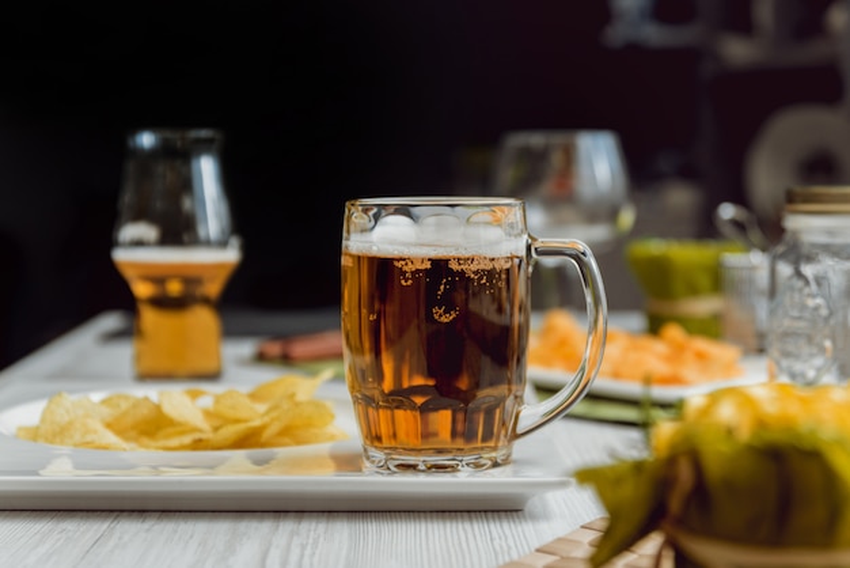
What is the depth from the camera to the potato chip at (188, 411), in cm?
86.8
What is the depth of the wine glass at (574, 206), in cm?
153.9
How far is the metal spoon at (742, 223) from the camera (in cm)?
133.0
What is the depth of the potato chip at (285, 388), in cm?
93.4
